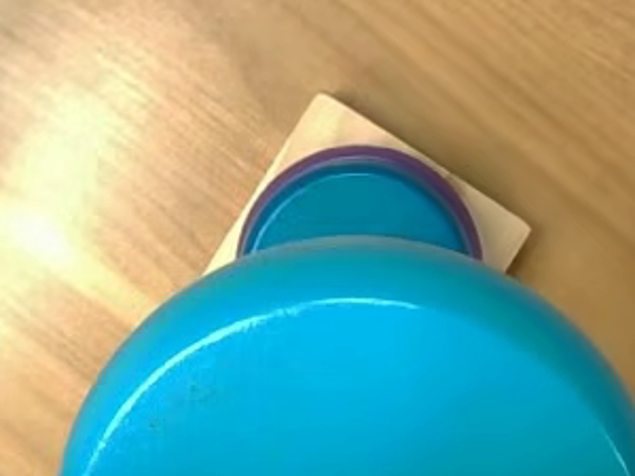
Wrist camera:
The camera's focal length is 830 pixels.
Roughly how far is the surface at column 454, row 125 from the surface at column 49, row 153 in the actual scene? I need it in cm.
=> Estimated: 14.3 centimetres.
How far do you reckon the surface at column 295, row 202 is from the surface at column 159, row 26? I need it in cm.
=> Roughly 9.3 centimetres.
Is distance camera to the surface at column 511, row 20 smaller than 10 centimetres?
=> No.
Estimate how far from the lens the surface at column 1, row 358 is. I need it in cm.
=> About 30.4 centimetres.
